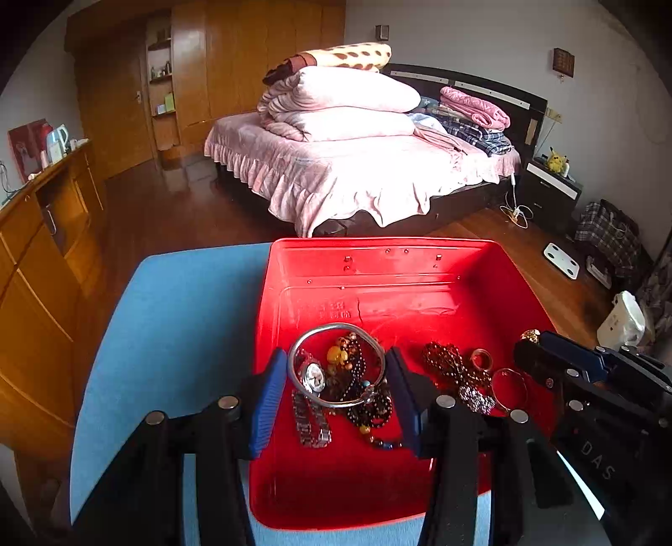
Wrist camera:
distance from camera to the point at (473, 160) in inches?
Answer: approximately 44.9 inches
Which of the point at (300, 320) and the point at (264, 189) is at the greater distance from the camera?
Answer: the point at (264, 189)
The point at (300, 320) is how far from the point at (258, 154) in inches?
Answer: approximately 42.1 inches
